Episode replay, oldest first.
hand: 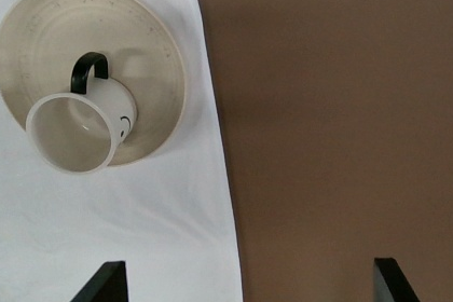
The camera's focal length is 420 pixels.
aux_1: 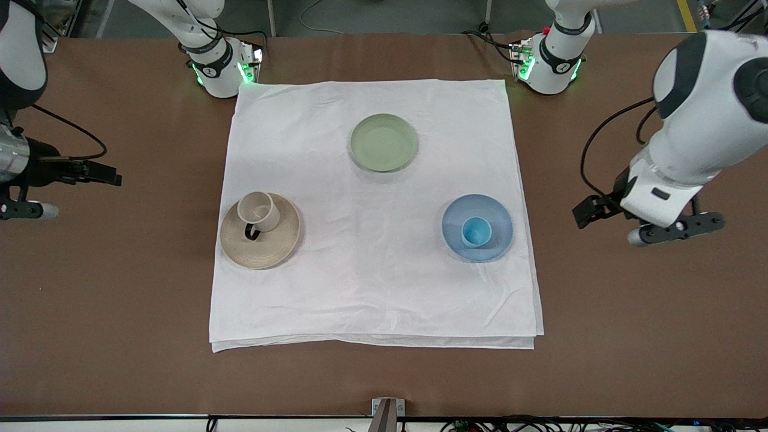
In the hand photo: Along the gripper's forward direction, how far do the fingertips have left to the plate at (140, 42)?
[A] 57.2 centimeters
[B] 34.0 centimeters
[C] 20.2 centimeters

[B]

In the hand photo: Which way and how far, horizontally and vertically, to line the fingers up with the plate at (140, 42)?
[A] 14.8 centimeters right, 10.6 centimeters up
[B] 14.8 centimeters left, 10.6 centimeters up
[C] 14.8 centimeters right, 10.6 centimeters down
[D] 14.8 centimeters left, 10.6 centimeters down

[B]

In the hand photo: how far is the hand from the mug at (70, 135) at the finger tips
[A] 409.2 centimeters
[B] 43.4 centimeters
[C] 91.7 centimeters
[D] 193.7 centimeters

[B]

